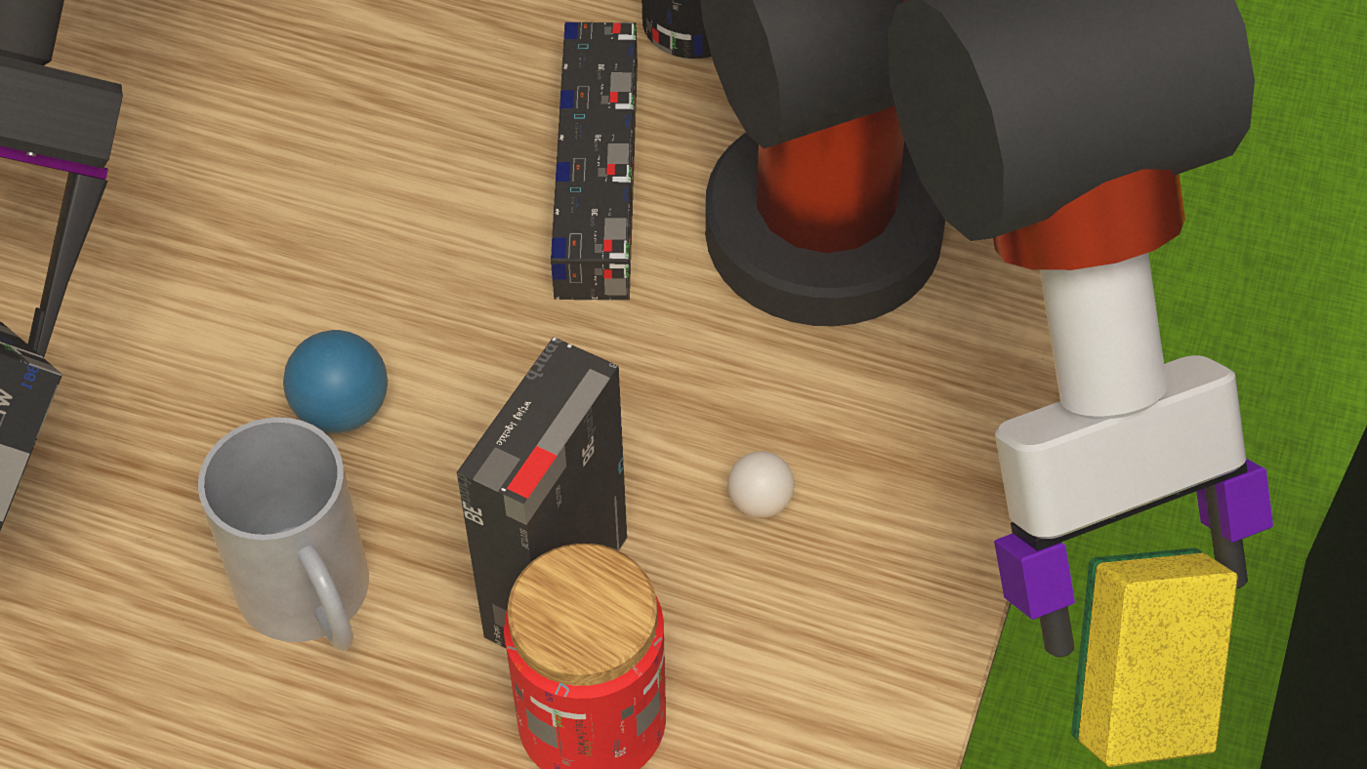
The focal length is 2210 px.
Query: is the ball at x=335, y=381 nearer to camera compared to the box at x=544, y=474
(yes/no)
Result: no
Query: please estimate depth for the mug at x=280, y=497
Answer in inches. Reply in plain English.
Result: The depth of the mug at x=280, y=497 is 45.9 inches.
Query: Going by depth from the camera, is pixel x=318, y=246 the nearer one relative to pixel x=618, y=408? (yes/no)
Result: no
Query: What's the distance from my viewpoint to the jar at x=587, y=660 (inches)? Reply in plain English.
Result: The jar at x=587, y=660 lies at roughly 39.8 inches from the camera.
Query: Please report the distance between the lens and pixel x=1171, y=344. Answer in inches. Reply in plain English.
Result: Relative to the camera, pixel x=1171, y=344 sits at a depth of 85.4 inches.
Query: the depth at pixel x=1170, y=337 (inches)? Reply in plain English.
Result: Along the camera's viewing axis, pixel x=1170, y=337 is 85.6 inches out.
